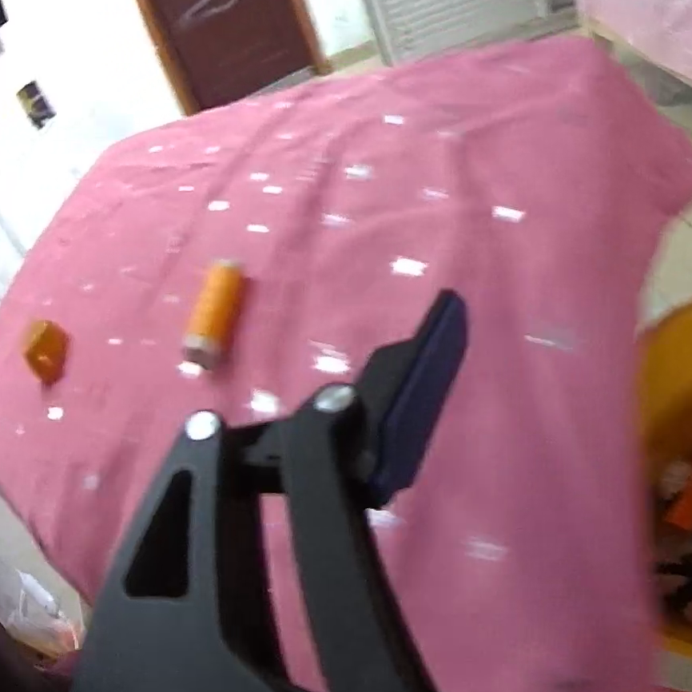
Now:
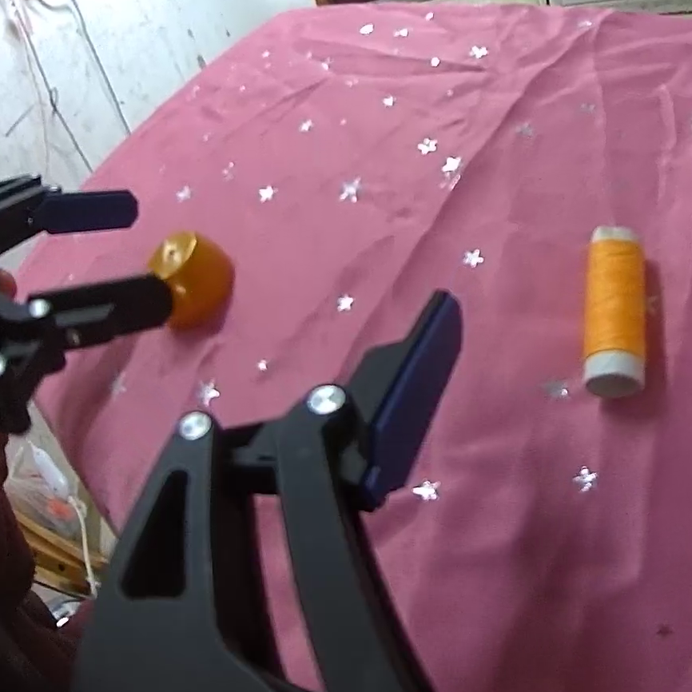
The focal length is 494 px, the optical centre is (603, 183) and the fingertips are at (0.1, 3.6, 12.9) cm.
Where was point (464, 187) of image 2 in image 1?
[180, 254]
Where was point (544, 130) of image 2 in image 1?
[228, 201]
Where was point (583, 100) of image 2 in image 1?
[258, 170]
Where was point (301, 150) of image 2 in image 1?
[107, 252]
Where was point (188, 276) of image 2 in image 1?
[44, 348]
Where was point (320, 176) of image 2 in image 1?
[115, 267]
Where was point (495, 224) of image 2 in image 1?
[189, 274]
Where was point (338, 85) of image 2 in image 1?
[131, 199]
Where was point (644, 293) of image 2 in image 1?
[230, 298]
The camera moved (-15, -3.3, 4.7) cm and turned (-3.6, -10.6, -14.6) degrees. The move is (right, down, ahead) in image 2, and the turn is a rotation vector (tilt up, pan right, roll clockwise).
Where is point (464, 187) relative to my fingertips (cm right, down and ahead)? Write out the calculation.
Same point in image 1: (180, 254)
Lens distortion: too large to triangulate
Depth ≈ 20.1 cm
Right of the camera = (x − centre x) × depth / focal length = (464 − 603) × 20.1 / 494 = -5.7 cm
Down from the camera = (y − centre y) × depth / focal length = (187 − 183) × 20.1 / 494 = 0.2 cm
Offset = (right, down, depth) − fingertips = (-5.7, 0.2, 20.1) − (0.1, 3.6, 12.9) = (-5.8, -3.4, 7.2) cm
Would the fingertips close on that exact spot? no
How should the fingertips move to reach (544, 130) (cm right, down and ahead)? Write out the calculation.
Same point in image 1: (228, 201)
Lens distortion: too large to triangulate
Depth ≈ 22.9 cm
Right of the camera = (x − centre x) × depth / focal length = (544 − 603) × 22.9 / 494 = -2.7 cm
Down from the camera = (y − centre y) × depth / focal length = (130 − 183) × 22.9 / 494 = -2.5 cm
Offset = (right, down, depth) − fingertips = (-2.7, -2.5, 22.9) − (0.1, 3.6, 12.9) = (-2.8, -6.1, 10.0) cm
Would the fingertips close on that exact spot? no
